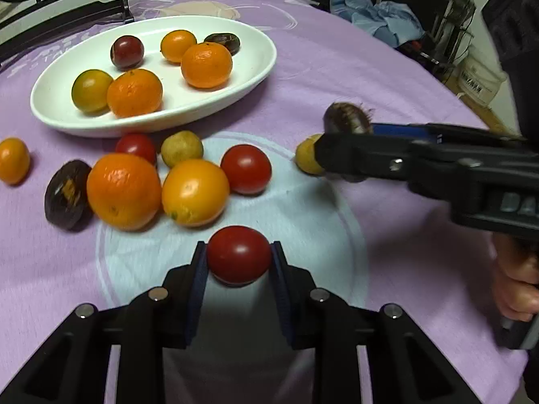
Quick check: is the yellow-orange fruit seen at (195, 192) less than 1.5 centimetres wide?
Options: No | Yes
No
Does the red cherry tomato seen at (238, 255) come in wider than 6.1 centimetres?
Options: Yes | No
No
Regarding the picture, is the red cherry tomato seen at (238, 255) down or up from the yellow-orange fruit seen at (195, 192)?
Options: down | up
down
